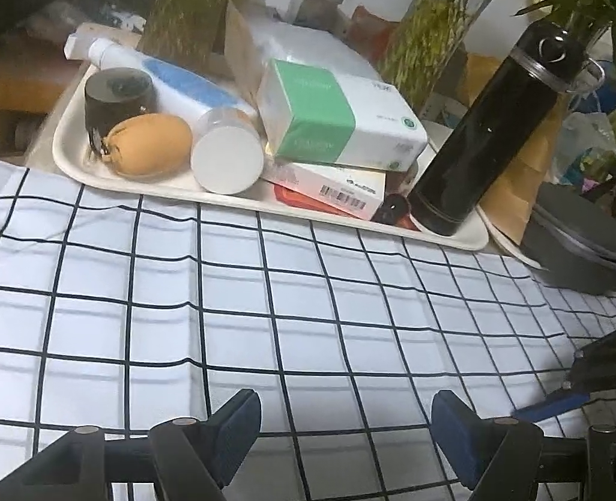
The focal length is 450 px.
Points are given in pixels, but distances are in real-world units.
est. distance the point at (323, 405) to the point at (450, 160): 27 centimetres
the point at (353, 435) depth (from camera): 24 centimetres
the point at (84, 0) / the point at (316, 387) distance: 64 centimetres
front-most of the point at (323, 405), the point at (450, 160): the point at (323, 405)
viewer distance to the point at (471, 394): 30 centimetres
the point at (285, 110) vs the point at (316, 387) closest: the point at (316, 387)
